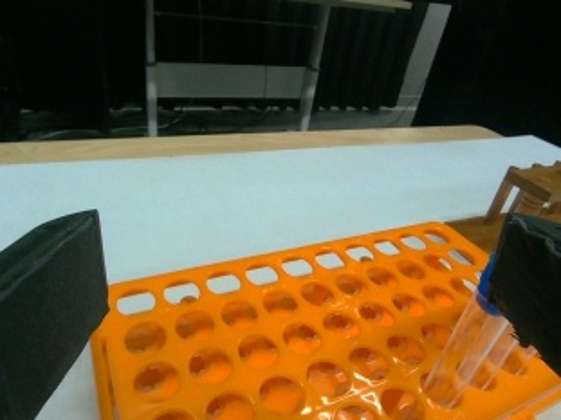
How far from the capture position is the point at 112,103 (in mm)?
2099

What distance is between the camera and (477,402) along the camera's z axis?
0.171 m

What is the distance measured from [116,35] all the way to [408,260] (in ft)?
6.883

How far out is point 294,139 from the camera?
1.869ft

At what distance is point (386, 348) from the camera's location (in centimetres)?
18.8

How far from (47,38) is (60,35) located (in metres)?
0.086

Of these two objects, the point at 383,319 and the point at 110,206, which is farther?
the point at 110,206

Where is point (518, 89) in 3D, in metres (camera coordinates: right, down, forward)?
(0.748, -0.381, 1.267)

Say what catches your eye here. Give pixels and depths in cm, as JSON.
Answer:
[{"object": "tube", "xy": [473, 341], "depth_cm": 15.4}, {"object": "orange rack", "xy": [311, 327], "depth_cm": 19.2}]

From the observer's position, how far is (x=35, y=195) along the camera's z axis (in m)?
0.327

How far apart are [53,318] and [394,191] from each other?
15.87 inches

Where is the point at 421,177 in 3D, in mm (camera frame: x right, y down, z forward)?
(167, -39, 475)

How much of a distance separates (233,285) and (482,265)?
0.528 feet

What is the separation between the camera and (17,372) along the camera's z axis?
0.057 m

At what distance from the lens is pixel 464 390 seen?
16.9 cm

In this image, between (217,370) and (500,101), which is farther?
(500,101)

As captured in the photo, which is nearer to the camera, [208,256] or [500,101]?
[208,256]

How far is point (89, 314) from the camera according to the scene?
7.8cm
